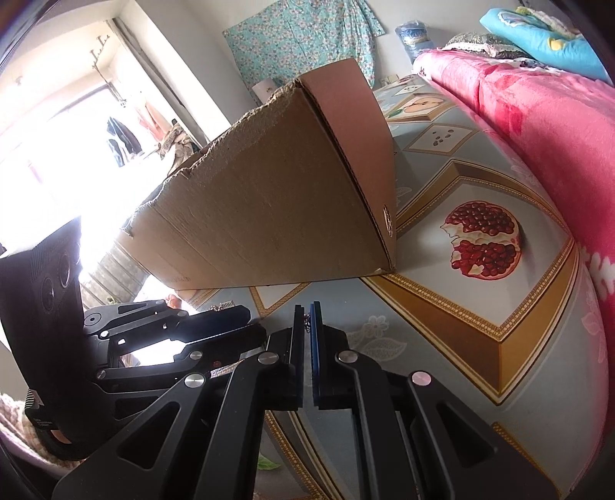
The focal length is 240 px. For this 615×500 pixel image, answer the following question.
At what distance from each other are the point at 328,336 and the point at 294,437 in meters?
0.060

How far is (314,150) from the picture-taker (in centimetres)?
8.8

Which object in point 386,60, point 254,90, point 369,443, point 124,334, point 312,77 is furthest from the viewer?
point 254,90

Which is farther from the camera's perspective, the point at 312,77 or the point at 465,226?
the point at 465,226

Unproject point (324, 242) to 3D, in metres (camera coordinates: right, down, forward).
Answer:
(0.011, -0.007, 0.129)

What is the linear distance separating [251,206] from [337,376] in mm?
92

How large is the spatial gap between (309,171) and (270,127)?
0.082 feet

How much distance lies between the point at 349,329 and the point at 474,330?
0.222 ft

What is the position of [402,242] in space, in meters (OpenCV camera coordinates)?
(0.064, -0.008, 0.145)

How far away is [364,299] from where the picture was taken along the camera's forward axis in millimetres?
133

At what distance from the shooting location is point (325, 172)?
9.4cm

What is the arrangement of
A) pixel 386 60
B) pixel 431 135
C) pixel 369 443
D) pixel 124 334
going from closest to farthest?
pixel 369 443 → pixel 124 334 → pixel 431 135 → pixel 386 60

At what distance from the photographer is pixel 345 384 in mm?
71

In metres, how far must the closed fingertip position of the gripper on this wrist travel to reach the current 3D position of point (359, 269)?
0.043

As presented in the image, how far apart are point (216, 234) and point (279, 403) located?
11.7cm

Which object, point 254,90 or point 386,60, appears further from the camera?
point 254,90

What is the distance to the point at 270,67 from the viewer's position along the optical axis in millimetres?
1636

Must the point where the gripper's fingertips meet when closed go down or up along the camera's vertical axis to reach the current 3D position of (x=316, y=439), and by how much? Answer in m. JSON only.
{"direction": "down", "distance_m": 0.051}

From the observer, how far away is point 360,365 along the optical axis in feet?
0.244

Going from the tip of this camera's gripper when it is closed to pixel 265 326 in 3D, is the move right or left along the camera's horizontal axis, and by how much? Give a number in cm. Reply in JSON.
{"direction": "left", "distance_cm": 2.9}

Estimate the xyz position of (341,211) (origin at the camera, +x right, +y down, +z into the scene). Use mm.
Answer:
(17, -20, 108)

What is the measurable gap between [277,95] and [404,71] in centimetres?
216.9

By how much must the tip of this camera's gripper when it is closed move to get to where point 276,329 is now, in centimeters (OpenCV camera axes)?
(-2.0, 1.4, 2.3)

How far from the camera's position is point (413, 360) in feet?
0.305

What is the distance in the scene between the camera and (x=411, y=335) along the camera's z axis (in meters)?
0.102

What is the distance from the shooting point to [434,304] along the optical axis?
0.105 metres
